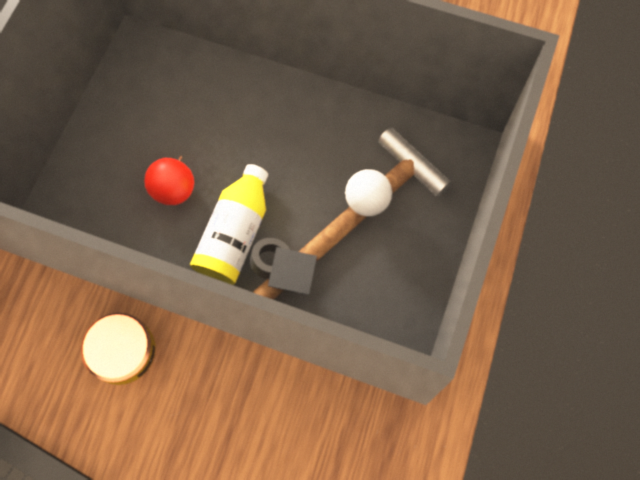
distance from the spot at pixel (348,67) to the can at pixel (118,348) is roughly 47.5 centimetres
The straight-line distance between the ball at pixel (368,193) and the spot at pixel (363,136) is 14.4 centimetres.
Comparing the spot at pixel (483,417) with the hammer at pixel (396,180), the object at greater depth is the spot at pixel (483,417).
